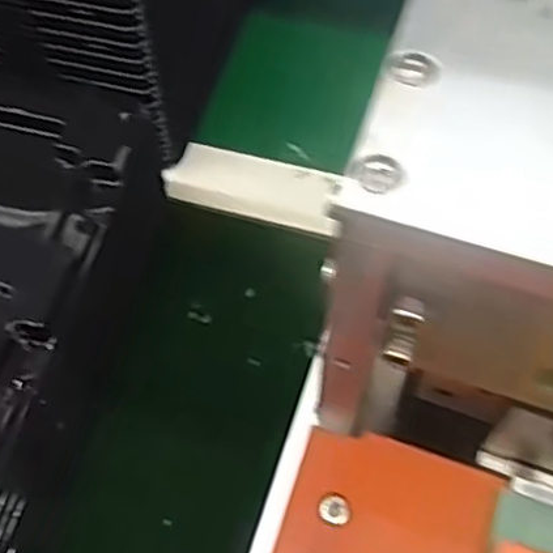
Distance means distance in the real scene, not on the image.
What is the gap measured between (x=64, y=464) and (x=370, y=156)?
0.798 ft

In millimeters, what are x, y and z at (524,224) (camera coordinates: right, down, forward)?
(49, -11, 162)

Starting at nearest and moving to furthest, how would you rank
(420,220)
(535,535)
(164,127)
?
(420,220), (535,535), (164,127)

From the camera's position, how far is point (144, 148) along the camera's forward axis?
14.22 inches

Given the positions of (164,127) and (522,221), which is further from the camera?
(164,127)

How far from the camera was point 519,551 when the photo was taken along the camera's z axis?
25.1cm

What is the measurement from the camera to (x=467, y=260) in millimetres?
167

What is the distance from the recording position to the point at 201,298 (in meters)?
0.420

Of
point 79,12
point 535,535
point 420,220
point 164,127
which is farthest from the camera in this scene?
point 164,127

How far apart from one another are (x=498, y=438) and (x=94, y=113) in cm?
21.4

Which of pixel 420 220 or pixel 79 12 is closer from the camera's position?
pixel 420 220

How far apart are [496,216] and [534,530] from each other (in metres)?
0.130

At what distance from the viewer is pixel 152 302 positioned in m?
0.394

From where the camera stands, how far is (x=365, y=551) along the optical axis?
266 mm

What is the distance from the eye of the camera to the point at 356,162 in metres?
0.166

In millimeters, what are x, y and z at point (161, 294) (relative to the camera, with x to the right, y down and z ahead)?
(-56, 8, 397)

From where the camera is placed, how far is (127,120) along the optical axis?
35.6cm

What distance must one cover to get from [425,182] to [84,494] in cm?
26.2

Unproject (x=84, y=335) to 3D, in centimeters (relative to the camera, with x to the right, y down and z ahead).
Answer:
(-8.4, 2.5, 35.7)

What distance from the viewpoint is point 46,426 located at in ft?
1.131

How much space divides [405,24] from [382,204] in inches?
1.97

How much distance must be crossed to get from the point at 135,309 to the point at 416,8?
0.770 ft
